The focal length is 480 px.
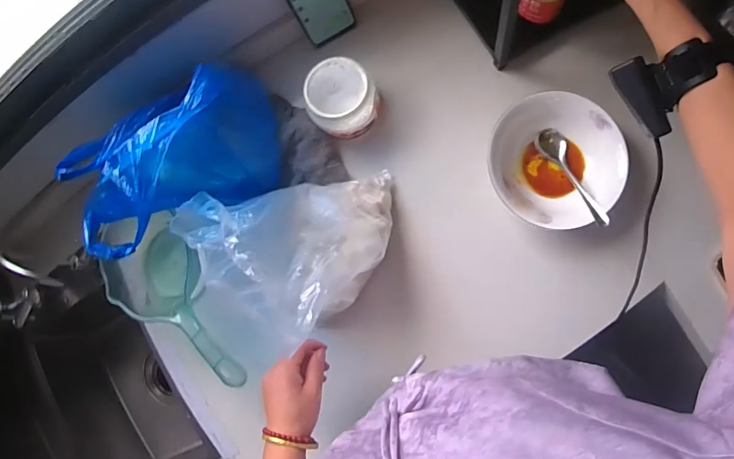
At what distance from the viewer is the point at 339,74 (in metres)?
0.588

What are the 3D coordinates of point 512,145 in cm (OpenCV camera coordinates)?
(18.6, -10.7, 58.1)

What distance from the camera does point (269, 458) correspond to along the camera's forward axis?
462mm

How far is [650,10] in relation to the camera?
0.972 ft

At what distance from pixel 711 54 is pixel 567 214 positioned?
289 millimetres

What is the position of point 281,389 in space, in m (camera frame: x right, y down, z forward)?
(-0.097, 0.171, 0.483)

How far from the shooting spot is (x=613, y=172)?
1.813 ft

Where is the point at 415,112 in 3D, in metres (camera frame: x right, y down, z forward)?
(0.066, -0.162, 0.643)

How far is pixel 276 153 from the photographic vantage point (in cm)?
60.2

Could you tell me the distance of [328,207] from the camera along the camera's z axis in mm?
562

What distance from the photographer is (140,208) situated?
0.423 meters

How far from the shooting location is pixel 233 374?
22.28 inches

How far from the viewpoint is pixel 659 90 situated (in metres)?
0.313
